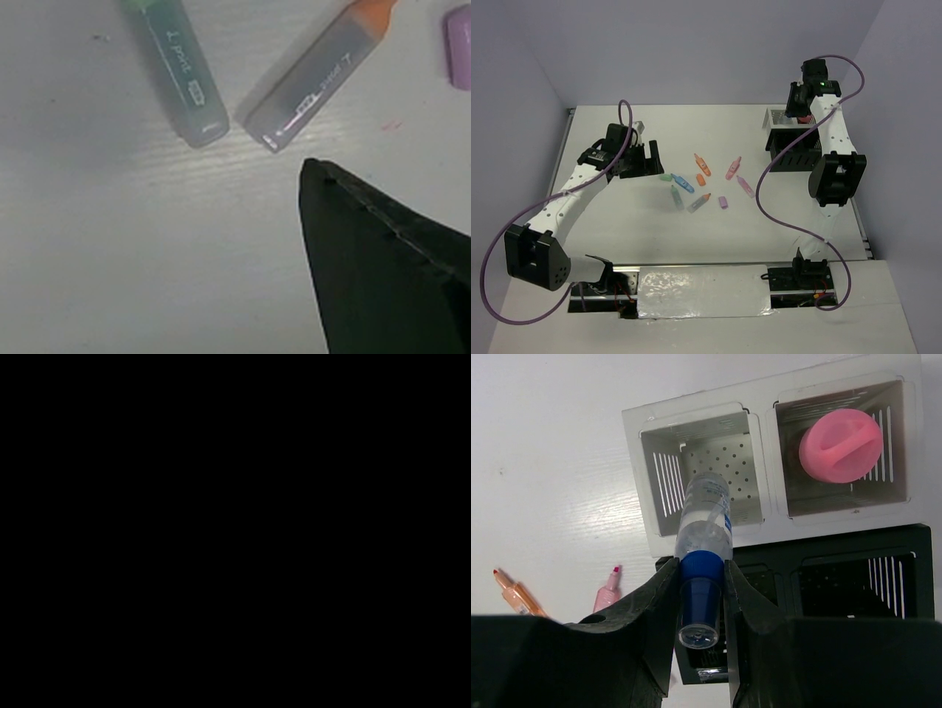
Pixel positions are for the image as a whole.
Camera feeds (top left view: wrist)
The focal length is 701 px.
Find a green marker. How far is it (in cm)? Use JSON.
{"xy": [171, 42], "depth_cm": 30.3}
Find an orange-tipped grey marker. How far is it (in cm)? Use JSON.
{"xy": [322, 72], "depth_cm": 33.3}
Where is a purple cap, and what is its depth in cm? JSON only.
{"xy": [470, 45], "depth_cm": 35.0}
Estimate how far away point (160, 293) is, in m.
0.35
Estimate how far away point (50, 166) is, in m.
0.31
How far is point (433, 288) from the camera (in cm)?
8.4
